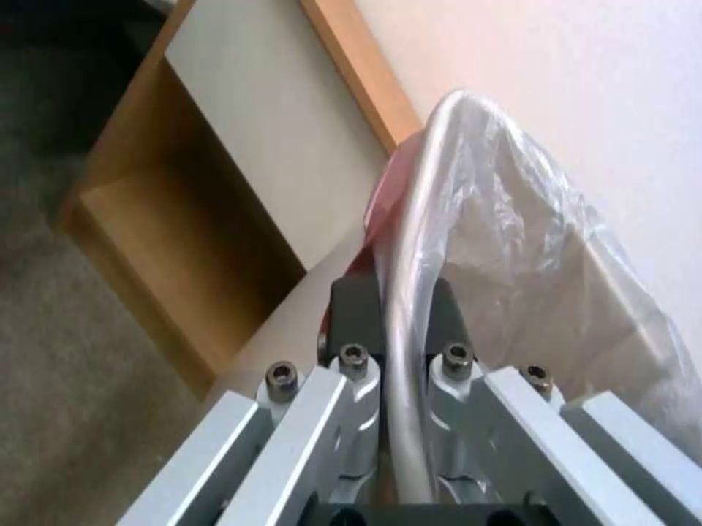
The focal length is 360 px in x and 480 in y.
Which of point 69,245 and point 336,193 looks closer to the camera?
point 336,193

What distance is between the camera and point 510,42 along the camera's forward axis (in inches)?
24.50

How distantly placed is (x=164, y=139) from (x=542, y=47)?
2.108 ft

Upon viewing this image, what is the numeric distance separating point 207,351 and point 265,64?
332 millimetres

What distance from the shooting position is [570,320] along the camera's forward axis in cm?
17.2

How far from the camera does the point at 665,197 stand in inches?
25.68

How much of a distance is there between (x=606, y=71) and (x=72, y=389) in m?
0.88

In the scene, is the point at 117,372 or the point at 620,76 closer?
the point at 117,372

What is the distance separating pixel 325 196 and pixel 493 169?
28.0 centimetres

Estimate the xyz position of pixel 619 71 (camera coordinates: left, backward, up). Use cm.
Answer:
(-45.6, -60.8, 24.6)

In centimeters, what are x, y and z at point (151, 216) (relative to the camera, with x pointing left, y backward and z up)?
(31.6, -56.2, 5.6)

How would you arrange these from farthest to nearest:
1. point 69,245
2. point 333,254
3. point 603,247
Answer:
point 69,245 → point 333,254 → point 603,247

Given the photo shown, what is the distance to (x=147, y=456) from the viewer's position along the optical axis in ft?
1.56

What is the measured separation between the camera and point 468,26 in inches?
24.65

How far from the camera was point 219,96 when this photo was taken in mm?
396

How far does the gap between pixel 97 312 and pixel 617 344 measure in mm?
589

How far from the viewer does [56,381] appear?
1.421 ft

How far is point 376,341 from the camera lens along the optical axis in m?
0.10

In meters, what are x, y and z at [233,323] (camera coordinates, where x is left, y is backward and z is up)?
(0.200, -0.605, -0.076)

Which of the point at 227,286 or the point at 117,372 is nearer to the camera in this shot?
the point at 117,372

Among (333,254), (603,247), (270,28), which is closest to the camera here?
(603,247)

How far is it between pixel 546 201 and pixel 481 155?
1.31 inches

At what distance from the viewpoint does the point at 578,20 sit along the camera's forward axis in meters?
0.60
